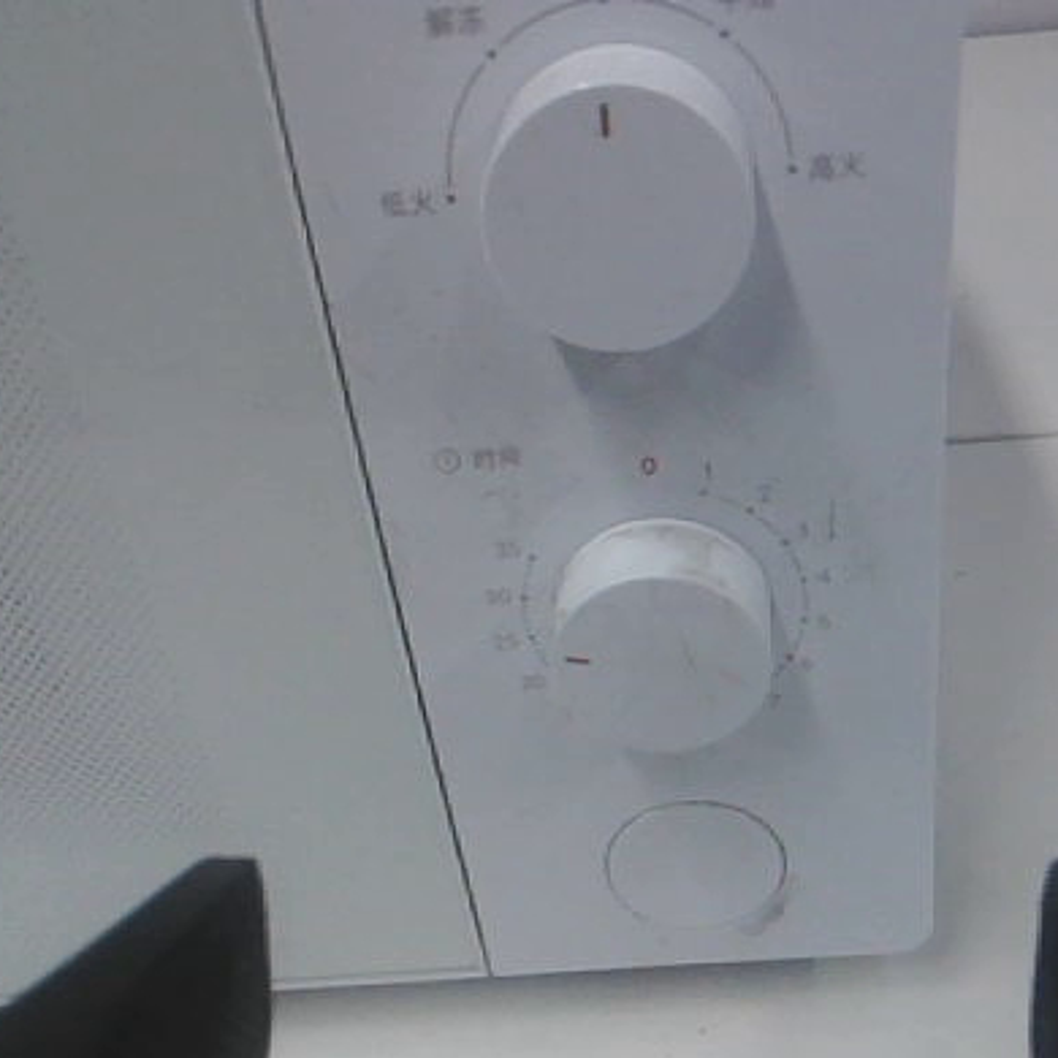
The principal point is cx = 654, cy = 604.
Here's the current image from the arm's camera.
### Report the vector from the camera to the round button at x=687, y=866 as three numbers in inches, with axes x right, y down, z forward.
(0.3, 2.1, 10.6)

